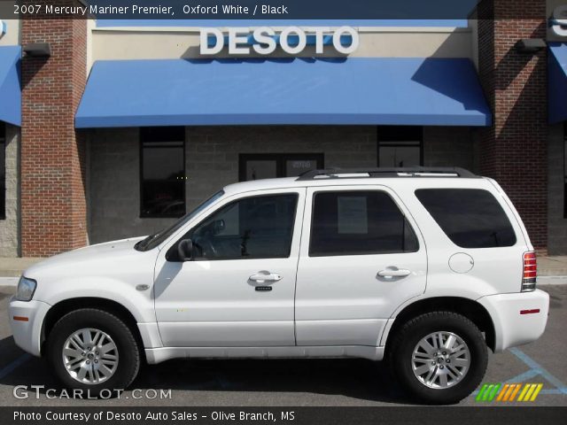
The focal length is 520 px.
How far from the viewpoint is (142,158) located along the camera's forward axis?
42.5 ft

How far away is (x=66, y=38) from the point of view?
11.8 metres

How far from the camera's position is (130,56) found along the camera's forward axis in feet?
41.5

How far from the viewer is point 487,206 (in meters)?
4.43

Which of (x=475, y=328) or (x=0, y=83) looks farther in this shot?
(x=0, y=83)

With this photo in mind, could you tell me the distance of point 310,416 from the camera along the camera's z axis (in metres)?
4.07

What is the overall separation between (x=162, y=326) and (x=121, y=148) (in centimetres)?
947

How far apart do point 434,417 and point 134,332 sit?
8.26 ft

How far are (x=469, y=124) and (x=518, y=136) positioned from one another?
4.06ft

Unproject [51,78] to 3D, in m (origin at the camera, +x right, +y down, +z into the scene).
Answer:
(-5.19, -3.01, 11.70)

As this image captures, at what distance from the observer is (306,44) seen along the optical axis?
1237cm

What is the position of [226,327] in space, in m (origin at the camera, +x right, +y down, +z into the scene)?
(-0.47, 0.94, 4.27)

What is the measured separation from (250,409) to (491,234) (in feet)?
8.06

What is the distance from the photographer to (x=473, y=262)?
427 centimetres

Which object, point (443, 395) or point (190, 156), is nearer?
point (443, 395)

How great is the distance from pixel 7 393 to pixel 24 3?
10437 mm

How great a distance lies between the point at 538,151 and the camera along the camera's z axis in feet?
38.5

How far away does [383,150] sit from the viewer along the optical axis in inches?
507

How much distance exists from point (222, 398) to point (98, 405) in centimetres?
100

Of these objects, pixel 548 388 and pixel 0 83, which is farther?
pixel 0 83

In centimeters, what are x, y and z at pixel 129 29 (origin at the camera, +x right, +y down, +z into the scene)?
(-372, -443, 1262)
